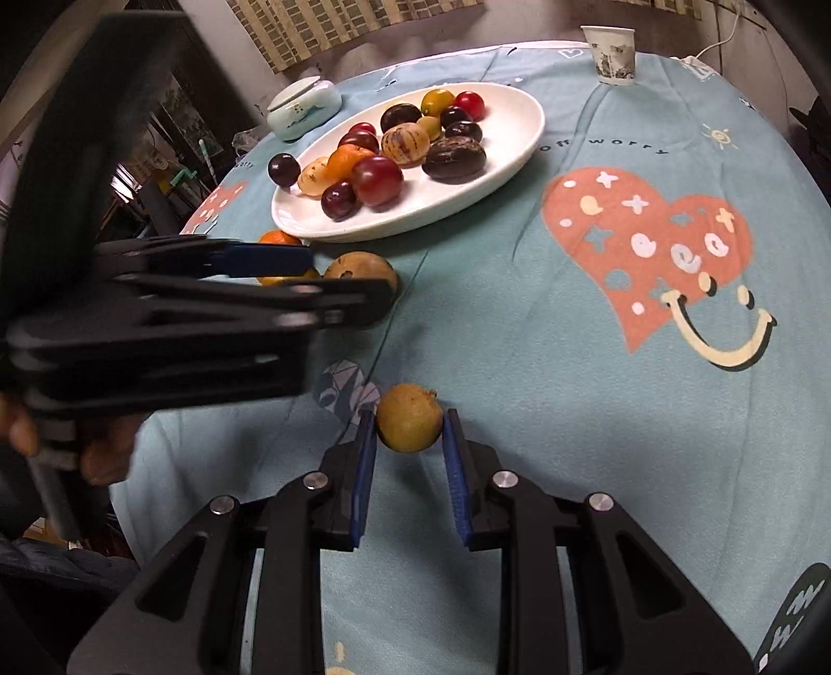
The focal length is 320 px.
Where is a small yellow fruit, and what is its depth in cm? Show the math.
Location: (408, 416)
Edges: (409, 383), (409, 453)
Size in the image = 453 - 383 = 70 px
True size ≈ 2.7 cm
Distance from the camera = focal length × true size / size in the image = 320 × 2.7 / 70 = 12.3 cm
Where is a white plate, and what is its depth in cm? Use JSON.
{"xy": [512, 125], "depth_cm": 22.0}
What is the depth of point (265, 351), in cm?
7.1
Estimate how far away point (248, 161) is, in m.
0.47
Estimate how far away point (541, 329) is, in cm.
14.8
